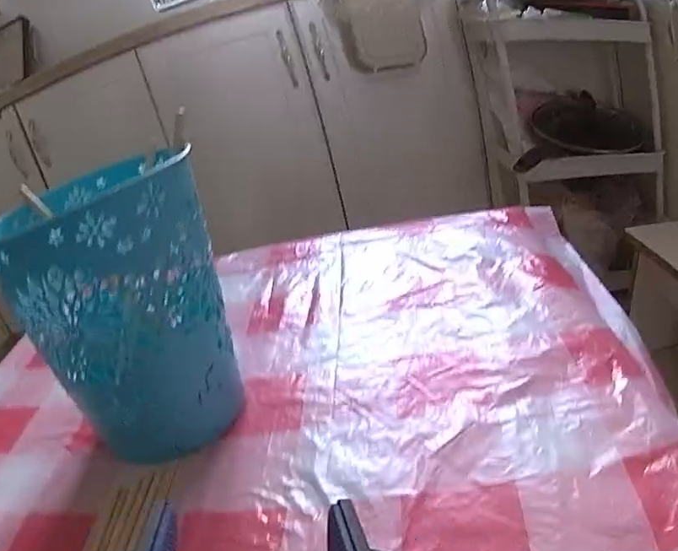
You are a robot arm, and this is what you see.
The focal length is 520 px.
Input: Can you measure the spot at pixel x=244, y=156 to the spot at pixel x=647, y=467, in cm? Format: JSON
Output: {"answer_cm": 115.5}
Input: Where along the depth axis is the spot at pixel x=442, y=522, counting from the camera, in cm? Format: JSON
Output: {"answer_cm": 20.4}
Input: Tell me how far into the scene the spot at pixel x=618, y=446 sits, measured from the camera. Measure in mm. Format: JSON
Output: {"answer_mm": 217}
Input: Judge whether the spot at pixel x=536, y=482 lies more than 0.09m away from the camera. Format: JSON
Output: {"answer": true}
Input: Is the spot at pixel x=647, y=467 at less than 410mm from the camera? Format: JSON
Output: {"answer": true}
